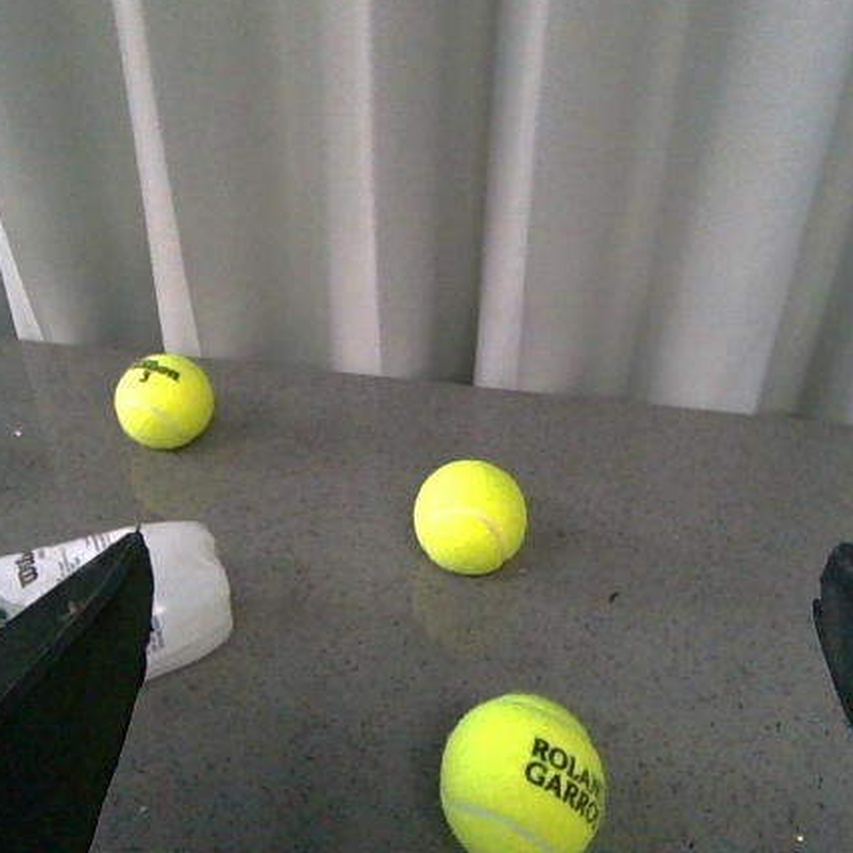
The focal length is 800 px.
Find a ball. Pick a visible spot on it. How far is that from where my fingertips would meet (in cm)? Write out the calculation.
Where the fingertips would meet: at (470, 561), depth ≈ 10.0 cm
Ball: at (523, 781), depth ≈ 31.4 cm
Forward = object depth - fingertip depth = 31.4 - 10.0 = 21.4 cm
Right of the fingertips ≈ 3.8 cm
Down from the fingertips ≈ 13.6 cm
Straight-line distance = sqrt(forward^2 + right^2 + down^2) = sqrt(21.4^2 + 3.8^2 + 13.6^2) = 25.6 cm
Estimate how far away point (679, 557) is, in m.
0.506
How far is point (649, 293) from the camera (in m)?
0.643
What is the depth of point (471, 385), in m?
0.712
